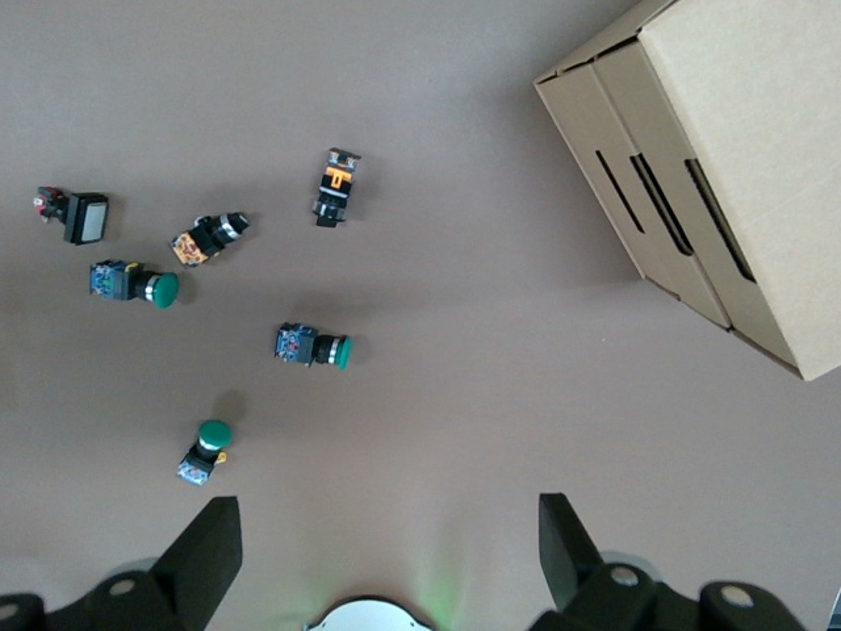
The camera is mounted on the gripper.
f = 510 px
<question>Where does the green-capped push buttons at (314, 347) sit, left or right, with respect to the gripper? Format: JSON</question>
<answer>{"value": "left"}</answer>
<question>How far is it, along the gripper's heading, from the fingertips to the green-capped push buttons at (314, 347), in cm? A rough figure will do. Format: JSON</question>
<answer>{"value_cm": 39}</answer>
